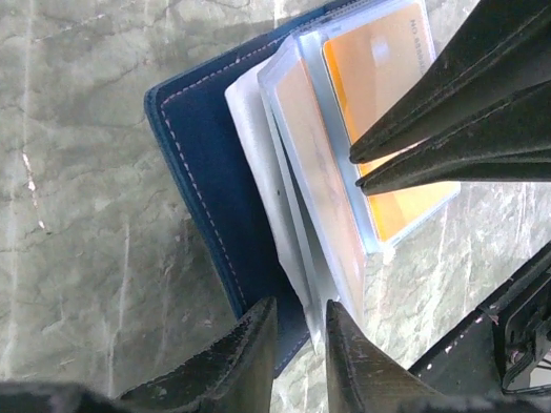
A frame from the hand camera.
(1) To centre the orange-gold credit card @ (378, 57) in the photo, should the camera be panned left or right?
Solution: right
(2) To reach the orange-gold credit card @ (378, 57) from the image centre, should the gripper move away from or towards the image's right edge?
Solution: towards
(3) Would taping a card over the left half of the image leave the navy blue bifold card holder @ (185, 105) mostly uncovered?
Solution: no
